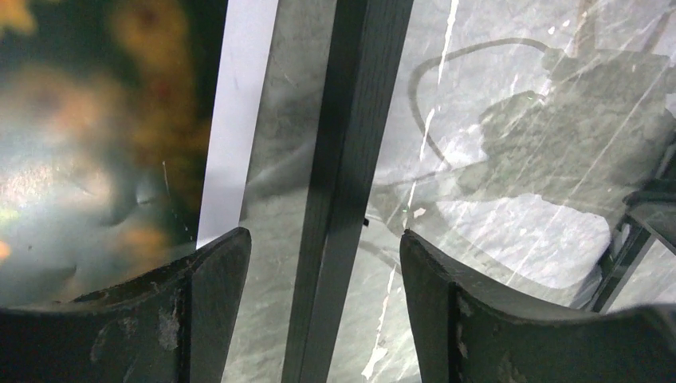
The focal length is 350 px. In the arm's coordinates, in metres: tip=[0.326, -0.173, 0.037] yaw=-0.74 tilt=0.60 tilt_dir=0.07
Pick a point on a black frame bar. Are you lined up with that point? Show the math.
Black frame bar: at (371, 20)
Going straight down, the gripper lands at: (317, 227)
Offset right in the image ≈ 0.019 m
Offset up in the image ≈ 0.083 m
Image right, in the arm's axes = (cos(yaw), sin(yaw)) = (cos(-0.74), sin(-0.74)) = (0.738, -0.674)
Image up, in the arm's axes = (-sin(yaw), cos(yaw)) = (0.674, 0.738)
Move = offset right · image right + offset up · image up = 0.019 · (0.738, -0.674) + 0.083 · (0.674, 0.738) = (0.070, 0.048) m
New position = tip + move = (0.326, -0.173) + (0.070, 0.048) = (0.396, -0.125) m
Length of the move = √(0.070² + 0.048²) = 0.085 m
Lined up (within 0.02 m)? 0.085 ≥ 0.02, so no
